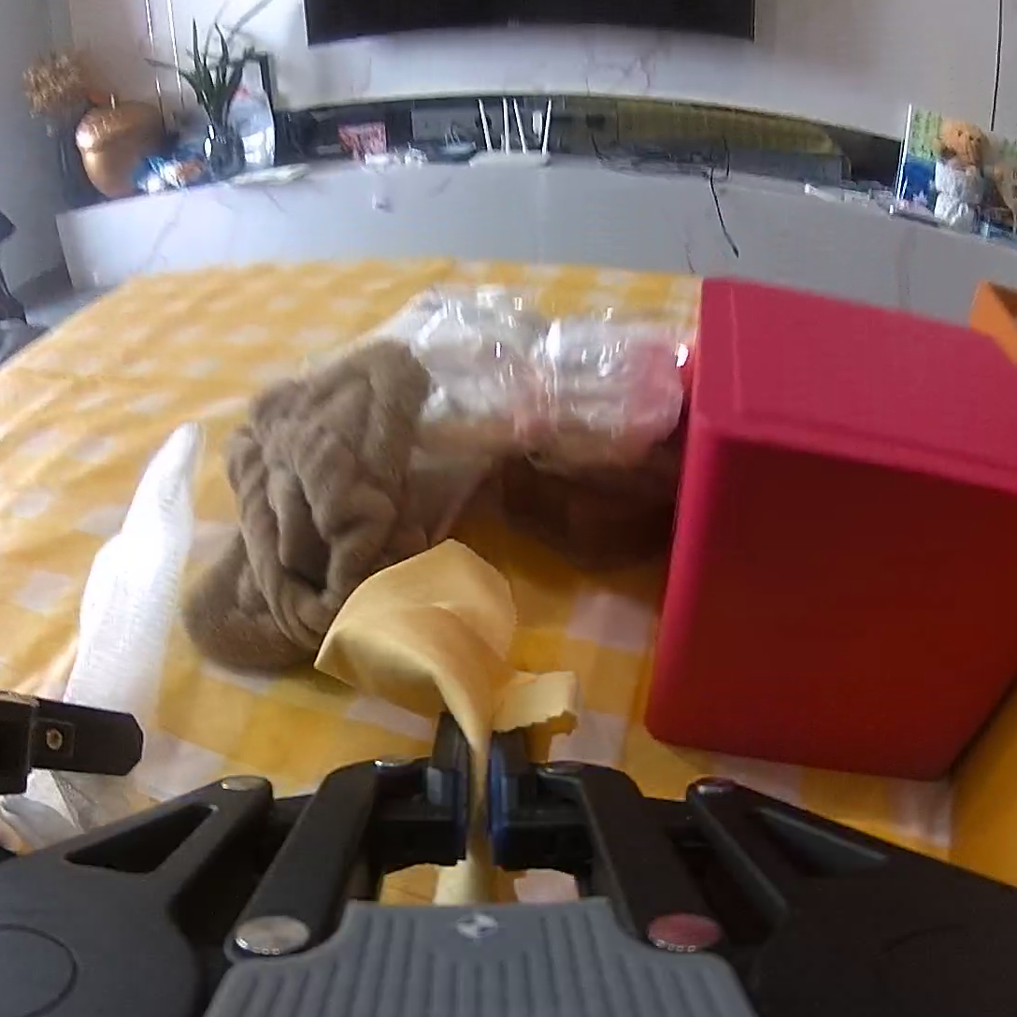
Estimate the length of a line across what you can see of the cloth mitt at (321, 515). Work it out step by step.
Physical size ≈ 12.6 cm
Edges: (278, 668), (370, 344)
Size in pixels = √((370 - 278)² + (668 - 344)²) = 337 px
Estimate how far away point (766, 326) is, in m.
0.189
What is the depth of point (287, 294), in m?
0.557
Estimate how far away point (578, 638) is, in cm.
25.4
